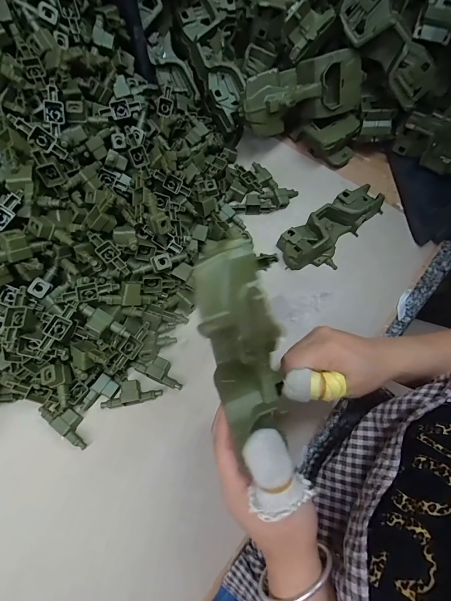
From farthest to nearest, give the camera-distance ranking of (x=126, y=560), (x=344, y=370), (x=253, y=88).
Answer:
1. (x=253, y=88)
2. (x=126, y=560)
3. (x=344, y=370)

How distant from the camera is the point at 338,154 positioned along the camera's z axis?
516mm

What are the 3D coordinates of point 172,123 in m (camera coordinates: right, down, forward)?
(-0.075, -0.252, 0.455)

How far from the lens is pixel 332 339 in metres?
0.288

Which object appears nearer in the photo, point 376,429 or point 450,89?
point 376,429

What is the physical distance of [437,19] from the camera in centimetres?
43.0

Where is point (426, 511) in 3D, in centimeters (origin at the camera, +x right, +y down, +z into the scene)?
(14.0, 14.7, 21.9)

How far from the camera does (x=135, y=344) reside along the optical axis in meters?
0.370

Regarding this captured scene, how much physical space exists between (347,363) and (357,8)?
0.459m

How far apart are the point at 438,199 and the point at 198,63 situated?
16.37 inches

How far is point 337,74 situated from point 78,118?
351 millimetres

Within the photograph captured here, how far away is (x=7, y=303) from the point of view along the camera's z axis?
339mm

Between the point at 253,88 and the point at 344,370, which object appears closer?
the point at 344,370

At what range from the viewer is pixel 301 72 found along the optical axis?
1.524ft

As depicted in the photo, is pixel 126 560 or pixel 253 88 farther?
pixel 253 88

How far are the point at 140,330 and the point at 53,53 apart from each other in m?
0.330

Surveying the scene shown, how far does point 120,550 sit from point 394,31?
72.6 cm

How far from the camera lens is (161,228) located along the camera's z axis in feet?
1.221

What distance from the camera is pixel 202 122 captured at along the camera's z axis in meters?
0.517

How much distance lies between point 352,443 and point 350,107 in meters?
0.467

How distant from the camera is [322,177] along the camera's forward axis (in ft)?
1.698

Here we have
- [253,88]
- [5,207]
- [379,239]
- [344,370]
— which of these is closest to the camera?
[344,370]

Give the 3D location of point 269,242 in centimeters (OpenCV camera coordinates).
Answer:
(6.7, -8.7, 47.8)
